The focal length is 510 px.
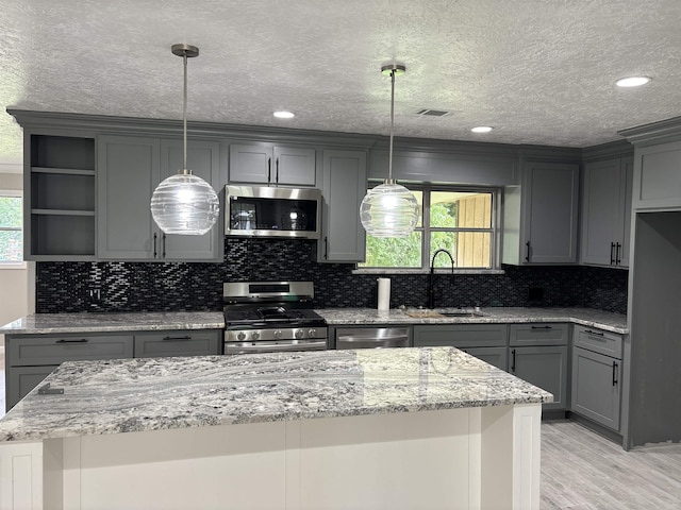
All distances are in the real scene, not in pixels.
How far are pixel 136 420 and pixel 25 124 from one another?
2.88 m

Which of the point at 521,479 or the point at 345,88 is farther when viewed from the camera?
the point at 345,88

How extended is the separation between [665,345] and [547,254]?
3.96 feet

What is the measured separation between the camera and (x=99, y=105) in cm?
339

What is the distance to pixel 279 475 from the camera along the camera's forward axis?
2082mm

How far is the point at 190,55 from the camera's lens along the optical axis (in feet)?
7.72

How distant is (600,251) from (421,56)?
9.83 ft

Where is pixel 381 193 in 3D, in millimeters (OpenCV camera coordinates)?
(188, -281, 2359)

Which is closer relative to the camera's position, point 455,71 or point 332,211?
point 455,71

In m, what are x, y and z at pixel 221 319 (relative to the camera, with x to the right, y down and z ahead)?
(-0.90, 0.49, 3.89)

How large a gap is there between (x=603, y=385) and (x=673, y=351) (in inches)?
22.4

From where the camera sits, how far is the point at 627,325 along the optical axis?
391cm

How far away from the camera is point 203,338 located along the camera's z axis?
3719mm

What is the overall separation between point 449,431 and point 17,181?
650cm

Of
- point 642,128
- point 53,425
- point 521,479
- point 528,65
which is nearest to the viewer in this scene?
point 53,425

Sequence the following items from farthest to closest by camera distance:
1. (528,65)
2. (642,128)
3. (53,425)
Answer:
(642,128), (528,65), (53,425)

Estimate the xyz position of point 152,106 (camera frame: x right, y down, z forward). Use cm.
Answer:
(-124, -98, 340)

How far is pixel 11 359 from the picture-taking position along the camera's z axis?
341 cm

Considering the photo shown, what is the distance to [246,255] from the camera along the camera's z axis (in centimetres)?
436

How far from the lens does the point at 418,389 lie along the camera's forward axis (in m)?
2.06

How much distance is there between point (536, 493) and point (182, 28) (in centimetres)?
238

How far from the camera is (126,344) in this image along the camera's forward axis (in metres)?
3.59

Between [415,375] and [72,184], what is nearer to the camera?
[415,375]
